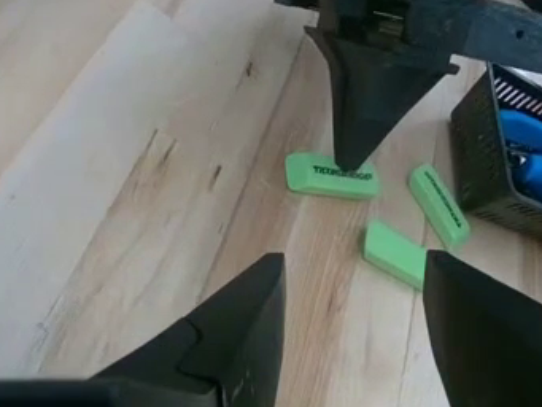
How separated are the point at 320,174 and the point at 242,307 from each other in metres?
0.223

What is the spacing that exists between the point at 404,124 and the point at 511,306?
0.987ft

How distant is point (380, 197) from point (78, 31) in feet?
0.643

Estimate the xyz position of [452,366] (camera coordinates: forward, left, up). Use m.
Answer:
(0.089, -0.032, -0.028)

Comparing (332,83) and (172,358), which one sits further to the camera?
(332,83)

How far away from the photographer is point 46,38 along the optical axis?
0.254 metres

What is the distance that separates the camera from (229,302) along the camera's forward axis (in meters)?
0.080

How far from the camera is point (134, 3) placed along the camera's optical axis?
11.28 inches

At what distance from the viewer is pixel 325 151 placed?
31.5cm

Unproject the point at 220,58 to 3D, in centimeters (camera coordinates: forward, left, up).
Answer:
(30.2, 2.9, 8.6)

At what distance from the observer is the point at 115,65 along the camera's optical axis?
0.876 ft

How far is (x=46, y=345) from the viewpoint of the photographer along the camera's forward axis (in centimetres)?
20.8

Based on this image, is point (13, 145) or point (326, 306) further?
point (326, 306)

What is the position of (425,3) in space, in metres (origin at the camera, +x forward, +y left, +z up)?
(0.191, -0.060, 0.077)

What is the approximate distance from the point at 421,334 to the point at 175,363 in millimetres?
263

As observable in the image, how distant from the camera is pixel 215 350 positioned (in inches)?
2.57

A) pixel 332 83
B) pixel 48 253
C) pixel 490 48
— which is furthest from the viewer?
pixel 332 83

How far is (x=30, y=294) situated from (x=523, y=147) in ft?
1.095

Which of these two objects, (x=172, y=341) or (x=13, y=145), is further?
(x=13, y=145)

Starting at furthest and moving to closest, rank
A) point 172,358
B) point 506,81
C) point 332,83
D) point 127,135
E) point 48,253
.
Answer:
point 506,81, point 332,83, point 127,135, point 48,253, point 172,358

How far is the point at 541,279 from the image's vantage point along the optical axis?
373 mm

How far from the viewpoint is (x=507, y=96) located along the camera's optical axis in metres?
0.373

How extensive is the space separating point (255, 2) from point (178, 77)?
0.090 meters
